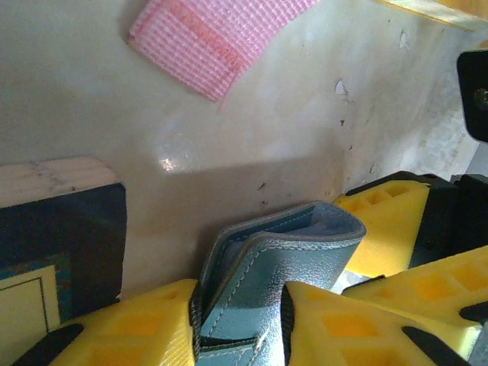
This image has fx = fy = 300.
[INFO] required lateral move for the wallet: Right
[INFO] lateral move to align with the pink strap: 8 millimeters to the left
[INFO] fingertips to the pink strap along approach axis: 7 millimeters
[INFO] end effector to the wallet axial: 7 millimeters
